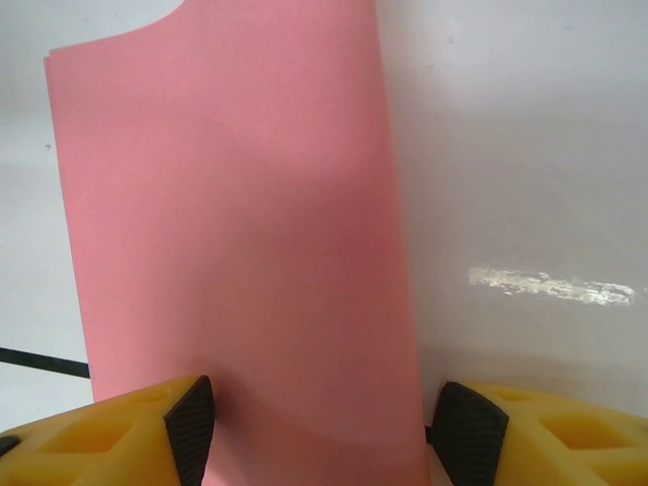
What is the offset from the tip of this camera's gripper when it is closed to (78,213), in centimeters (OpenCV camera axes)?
(-6.1, -4.3, 0.3)

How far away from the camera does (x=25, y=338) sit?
0.10m

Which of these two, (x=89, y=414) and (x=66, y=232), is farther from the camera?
(x=66, y=232)

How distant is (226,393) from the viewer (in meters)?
0.09

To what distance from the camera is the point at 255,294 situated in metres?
0.09

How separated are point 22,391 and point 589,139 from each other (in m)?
0.14

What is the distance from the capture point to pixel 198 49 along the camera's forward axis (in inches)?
3.47

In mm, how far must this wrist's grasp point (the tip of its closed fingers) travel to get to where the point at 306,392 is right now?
9

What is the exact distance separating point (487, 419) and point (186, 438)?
5.7 centimetres

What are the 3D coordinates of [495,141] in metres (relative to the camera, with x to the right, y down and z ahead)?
(0.034, -0.021, 0.079)

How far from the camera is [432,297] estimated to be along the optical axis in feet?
0.27

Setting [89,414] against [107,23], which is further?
[107,23]

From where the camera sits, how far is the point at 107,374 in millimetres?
97

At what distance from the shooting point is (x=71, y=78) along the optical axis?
94 millimetres

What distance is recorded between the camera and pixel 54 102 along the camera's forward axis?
0.10m

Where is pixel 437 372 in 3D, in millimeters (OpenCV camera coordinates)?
(24, 26, 84)

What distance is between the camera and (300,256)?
0.277 ft

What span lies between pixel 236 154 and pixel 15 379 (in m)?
0.08

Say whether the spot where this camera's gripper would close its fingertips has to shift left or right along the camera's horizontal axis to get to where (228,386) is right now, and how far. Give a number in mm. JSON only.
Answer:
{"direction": "left", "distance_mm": 24}

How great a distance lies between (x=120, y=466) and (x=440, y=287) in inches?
2.51

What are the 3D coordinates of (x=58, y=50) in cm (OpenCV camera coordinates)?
(-6.3, -4.7, 9.4)

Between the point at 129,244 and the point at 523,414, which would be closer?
the point at 523,414

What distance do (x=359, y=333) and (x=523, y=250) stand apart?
0.04 meters

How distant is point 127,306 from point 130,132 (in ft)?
0.13
